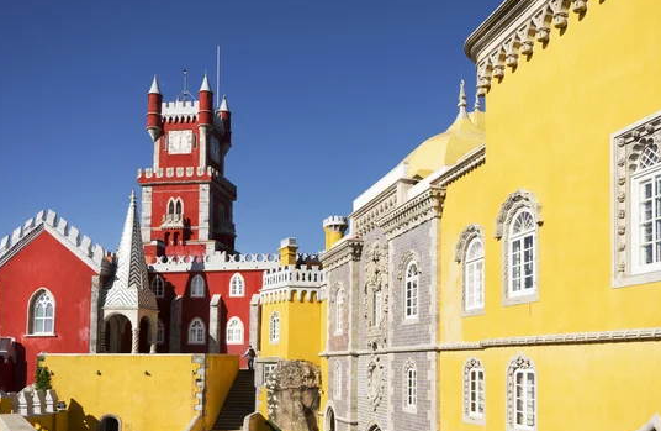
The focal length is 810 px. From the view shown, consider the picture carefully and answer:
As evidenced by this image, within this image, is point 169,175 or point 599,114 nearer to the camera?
point 599,114

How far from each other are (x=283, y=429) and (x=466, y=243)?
14.6 metres

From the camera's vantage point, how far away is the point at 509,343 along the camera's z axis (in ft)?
35.7

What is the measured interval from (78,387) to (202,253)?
1750 centimetres

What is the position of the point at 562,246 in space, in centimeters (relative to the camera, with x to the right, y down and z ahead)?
(277, 37, 966)

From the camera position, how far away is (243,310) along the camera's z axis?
39718 mm

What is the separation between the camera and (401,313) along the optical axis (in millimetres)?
18817

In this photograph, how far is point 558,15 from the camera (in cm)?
980

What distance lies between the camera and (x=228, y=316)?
3976cm

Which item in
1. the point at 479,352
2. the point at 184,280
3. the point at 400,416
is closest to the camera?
the point at 479,352

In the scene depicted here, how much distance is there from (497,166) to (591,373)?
11.9ft

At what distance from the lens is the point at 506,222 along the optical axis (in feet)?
37.4

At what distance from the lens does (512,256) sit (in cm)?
1147

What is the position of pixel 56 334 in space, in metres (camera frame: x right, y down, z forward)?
(-11.59, 5.00, 34.52)

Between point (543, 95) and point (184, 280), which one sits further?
point (184, 280)

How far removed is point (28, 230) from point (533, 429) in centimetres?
2899

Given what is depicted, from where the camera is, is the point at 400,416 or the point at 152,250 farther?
the point at 152,250

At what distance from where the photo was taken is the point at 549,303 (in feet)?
32.4

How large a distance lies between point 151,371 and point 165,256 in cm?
1559

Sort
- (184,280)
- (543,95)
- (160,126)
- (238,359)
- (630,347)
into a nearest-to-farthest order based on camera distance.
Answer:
(630,347) → (543,95) → (238,359) → (184,280) → (160,126)

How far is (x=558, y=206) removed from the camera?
980 cm

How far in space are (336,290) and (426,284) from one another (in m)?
8.24

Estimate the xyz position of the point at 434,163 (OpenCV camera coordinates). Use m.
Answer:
(2.49, -1.24, 19.39)
